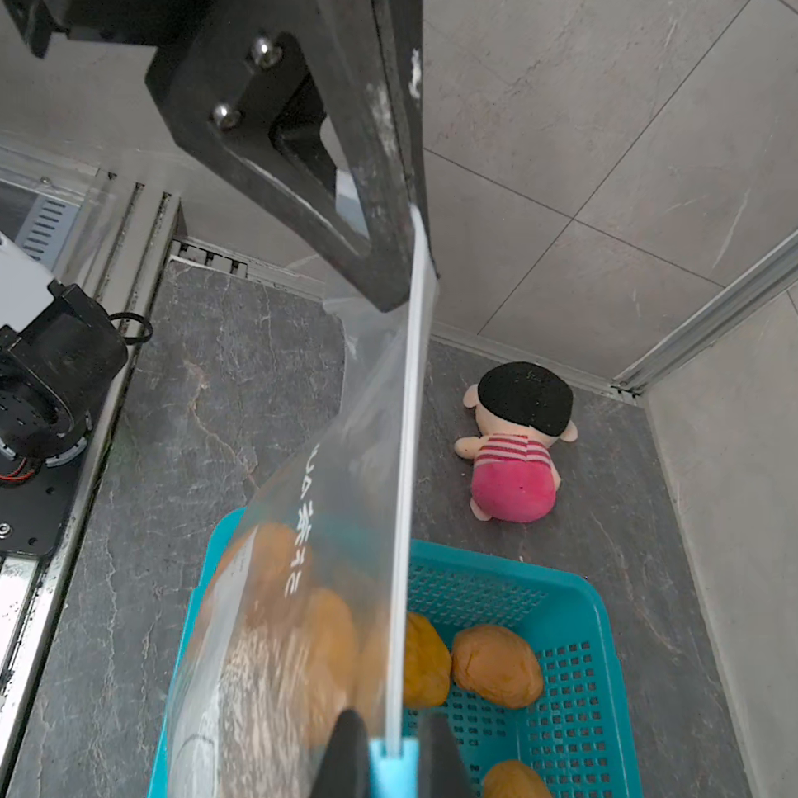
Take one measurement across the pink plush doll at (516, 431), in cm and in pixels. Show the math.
Actual span ≈ 17.4 cm
Edges: (499, 519), (531, 363)
Apparent span = √((531 - 499)² + (519 - 363)²) = 159 px
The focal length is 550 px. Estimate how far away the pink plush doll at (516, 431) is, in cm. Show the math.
Distance = focal length · actual span / apparent span = 550 · 17.4 / 159 = 60.2 cm
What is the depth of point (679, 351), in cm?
83.8
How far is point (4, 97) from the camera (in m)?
0.558
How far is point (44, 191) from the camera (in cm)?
57.6
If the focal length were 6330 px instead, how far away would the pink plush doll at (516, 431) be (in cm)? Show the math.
Distance = focal length · actual span / apparent span = 6330 · 17.4 / 159 = 692.7 cm
